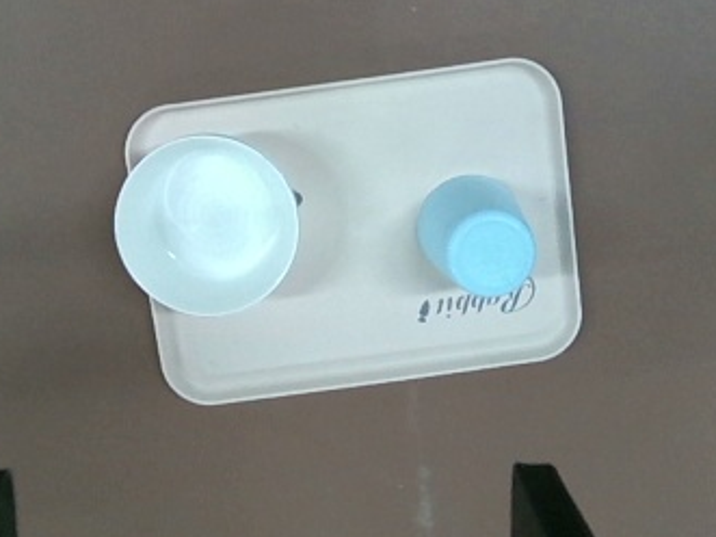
### Is the white bowl at (208, 228) closer to the left or right edge of the photo? Format: JSON
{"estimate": "left"}

### A card covers exactly one half of the image, right or left. Which half must it be if the light blue cup is hidden? Format: JSON
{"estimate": "right"}

### To close up the packing gap between the gripper and the light blue cup, which direction should the light blue cup be pushed, as seen from the camera, right or left? Format: JSON
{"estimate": "left"}

